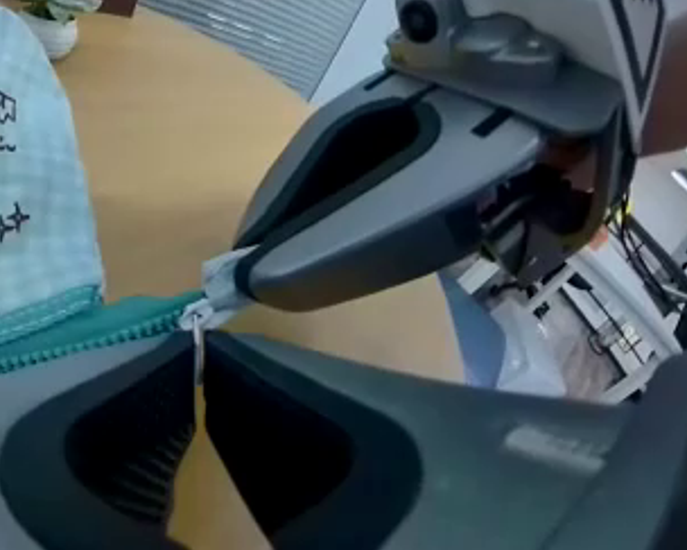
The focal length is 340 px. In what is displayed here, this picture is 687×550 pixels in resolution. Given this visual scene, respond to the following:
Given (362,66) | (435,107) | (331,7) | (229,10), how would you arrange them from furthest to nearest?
(362,66) → (331,7) → (229,10) → (435,107)

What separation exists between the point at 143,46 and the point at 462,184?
1.511ft

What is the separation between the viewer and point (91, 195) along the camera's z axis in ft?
0.51

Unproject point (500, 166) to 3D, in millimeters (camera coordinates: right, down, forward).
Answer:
(46, -28, 98)

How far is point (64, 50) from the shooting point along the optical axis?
0.633ft

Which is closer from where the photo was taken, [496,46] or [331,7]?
[496,46]

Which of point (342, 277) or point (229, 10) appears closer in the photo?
point (342, 277)

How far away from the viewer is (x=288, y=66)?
93.8 centimetres

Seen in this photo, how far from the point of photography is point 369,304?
0.871 ft

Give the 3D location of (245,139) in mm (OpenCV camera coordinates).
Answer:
(-93, -134, 315)

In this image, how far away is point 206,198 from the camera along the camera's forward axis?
221mm

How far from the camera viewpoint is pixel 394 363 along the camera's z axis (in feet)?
0.79

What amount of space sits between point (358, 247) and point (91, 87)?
28.6cm

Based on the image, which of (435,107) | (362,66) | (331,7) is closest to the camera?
(435,107)

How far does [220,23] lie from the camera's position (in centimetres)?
69.7

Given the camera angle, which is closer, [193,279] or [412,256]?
[412,256]

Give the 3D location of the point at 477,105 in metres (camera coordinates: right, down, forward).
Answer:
(0.049, -0.054, 0.112)

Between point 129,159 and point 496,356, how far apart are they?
110.9 centimetres

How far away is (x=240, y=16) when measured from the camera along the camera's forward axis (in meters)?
0.71

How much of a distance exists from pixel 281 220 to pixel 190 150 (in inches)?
6.78

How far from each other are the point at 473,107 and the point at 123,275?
6.54 inches

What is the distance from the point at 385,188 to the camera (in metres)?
0.11

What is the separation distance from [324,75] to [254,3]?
0.39m
